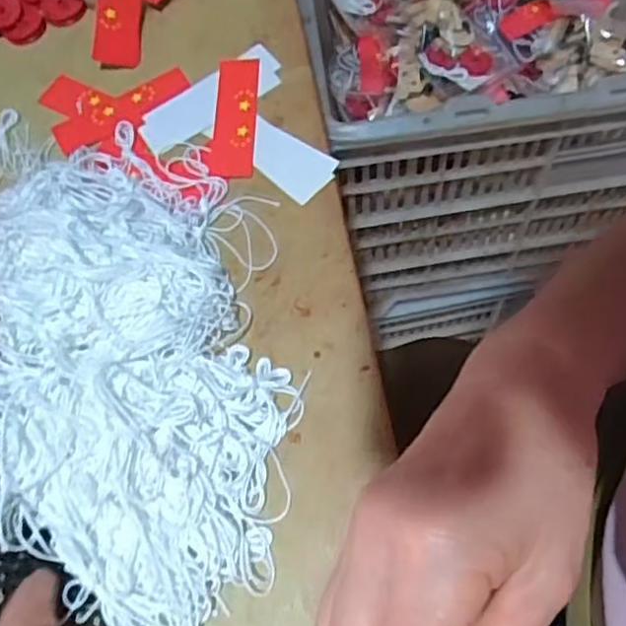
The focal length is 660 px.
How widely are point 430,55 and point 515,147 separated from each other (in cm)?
10.9

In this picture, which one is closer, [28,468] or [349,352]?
[28,468]

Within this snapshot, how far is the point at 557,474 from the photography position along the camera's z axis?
20.7 cm

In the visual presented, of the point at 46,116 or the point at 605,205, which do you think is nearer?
the point at 46,116

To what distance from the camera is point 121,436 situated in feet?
0.98

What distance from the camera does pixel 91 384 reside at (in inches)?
12.37

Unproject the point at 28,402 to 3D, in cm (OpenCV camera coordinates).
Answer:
(-13.1, 4.1, 31.7)

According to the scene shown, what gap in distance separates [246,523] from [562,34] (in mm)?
510

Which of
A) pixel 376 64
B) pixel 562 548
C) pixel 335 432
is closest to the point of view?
pixel 562 548

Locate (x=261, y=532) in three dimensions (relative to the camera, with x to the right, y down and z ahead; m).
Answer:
(-0.023, 0.100, 0.312)

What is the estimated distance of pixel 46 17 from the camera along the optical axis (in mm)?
450

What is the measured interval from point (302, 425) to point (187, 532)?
2.79 inches

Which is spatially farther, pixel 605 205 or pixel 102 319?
pixel 605 205

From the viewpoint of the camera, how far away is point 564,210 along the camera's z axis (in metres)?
0.65

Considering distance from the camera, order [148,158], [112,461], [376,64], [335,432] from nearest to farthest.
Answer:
[112,461] < [335,432] < [148,158] < [376,64]

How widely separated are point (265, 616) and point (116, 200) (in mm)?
220

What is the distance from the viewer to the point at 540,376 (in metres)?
0.23

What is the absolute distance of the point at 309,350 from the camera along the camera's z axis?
0.34 meters

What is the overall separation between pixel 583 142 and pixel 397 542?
0.46 metres

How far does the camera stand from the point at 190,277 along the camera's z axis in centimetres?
34.7

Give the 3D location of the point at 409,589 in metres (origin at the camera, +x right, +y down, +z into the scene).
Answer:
(0.027, 0.076, 0.187)

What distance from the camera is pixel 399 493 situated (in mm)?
201

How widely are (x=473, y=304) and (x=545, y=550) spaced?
661 millimetres
